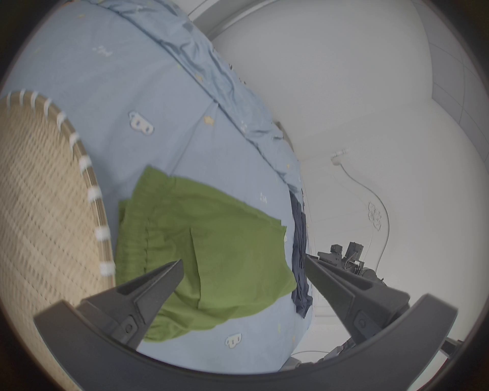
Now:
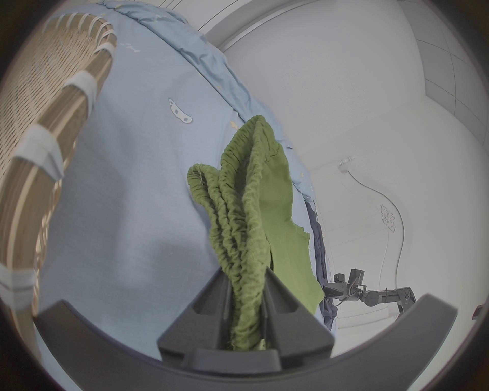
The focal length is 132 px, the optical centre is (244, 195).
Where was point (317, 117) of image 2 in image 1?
[315, 105]
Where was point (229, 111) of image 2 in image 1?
[206, 104]
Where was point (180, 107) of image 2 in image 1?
[145, 115]
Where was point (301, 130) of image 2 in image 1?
[297, 117]
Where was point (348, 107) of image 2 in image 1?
[348, 98]
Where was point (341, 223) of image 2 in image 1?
[327, 215]
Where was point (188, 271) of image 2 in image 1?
hidden
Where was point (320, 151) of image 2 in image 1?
[314, 139]
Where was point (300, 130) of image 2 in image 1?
[296, 117]
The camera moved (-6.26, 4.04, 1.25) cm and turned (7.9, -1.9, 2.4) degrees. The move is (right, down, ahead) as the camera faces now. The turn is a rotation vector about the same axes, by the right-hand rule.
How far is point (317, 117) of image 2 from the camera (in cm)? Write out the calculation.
Match in image 1: (315, 105)
Lens distortion: too large to triangulate
Depth by eye: about 129.6 cm
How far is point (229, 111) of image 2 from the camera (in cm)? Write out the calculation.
Match in image 1: (206, 104)
Lens distortion: too large to triangulate
Depth by eye: about 35.7 cm
